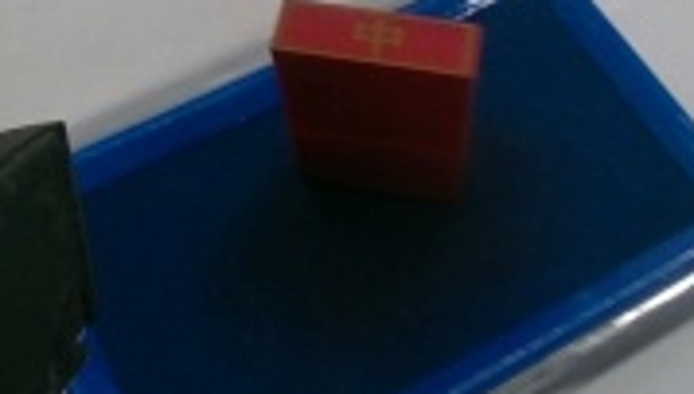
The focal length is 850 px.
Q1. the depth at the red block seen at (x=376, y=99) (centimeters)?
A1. approx. 14.6 centimeters

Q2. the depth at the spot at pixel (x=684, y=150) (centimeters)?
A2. approx. 16.7 centimeters

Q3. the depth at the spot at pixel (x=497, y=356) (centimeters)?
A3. approx. 15.0 centimeters

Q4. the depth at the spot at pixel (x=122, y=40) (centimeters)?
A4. approx. 21.0 centimeters

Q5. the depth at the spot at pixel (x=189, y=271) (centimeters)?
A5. approx. 16.4 centimeters

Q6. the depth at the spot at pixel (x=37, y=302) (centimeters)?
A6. approx. 8.3 centimeters

